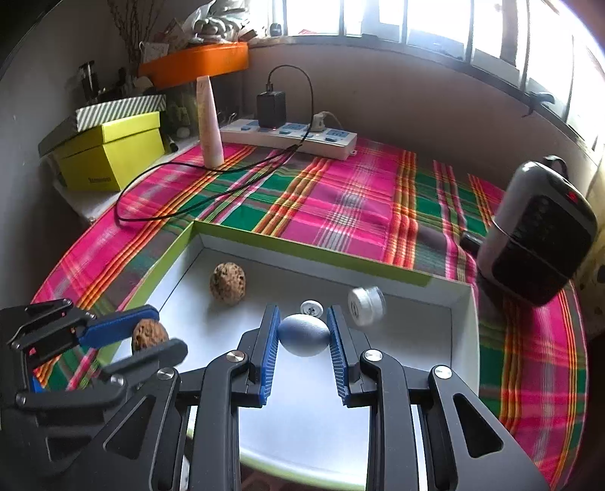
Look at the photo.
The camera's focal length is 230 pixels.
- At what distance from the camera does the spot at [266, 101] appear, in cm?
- 33.5 cm
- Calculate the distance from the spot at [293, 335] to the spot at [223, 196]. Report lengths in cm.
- 22.2 cm
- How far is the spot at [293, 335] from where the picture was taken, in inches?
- 4.1 in
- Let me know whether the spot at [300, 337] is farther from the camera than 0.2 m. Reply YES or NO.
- NO
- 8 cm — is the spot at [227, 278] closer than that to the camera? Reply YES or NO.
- NO
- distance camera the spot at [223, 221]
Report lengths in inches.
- 9.5 in
